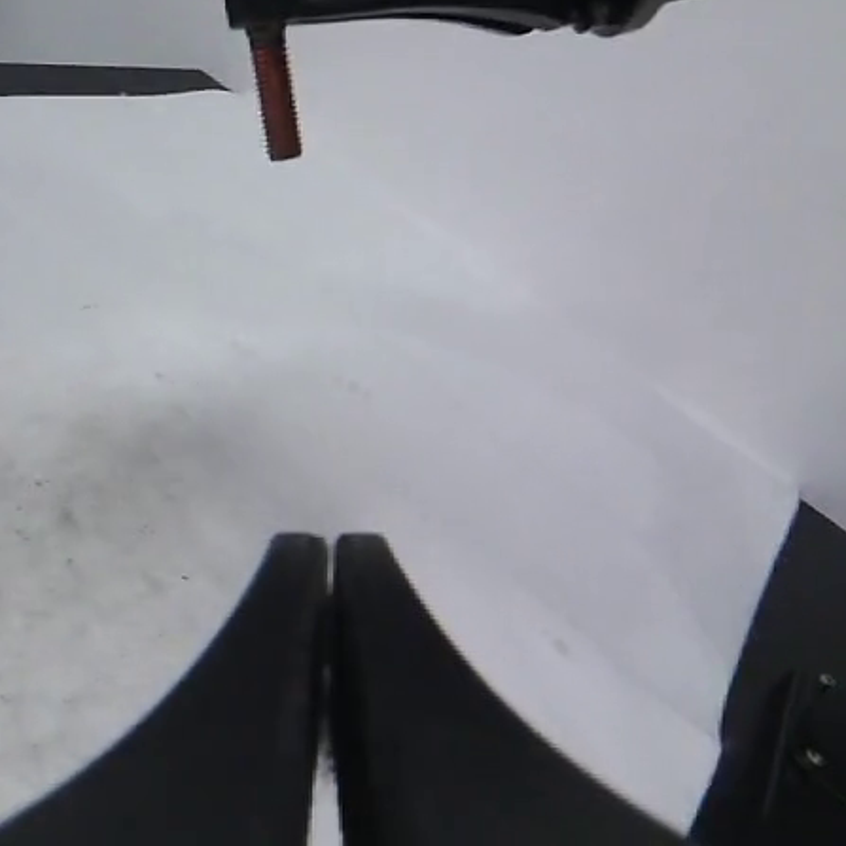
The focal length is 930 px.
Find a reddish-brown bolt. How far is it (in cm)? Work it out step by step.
Location: (269, 52)
Endpoints: (265, 27), (287, 160)
Size in pixels = sqrt((287 - 265)**2 + (160 - 27)**2) = 135 px
Physical size ~ 3.4 cm
Depth = focal length * physical size / size in pixels = 930 * 3.4 / 135 = 23.4 cm
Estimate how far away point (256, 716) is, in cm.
7.5
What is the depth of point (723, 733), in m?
0.45
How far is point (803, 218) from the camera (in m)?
0.66
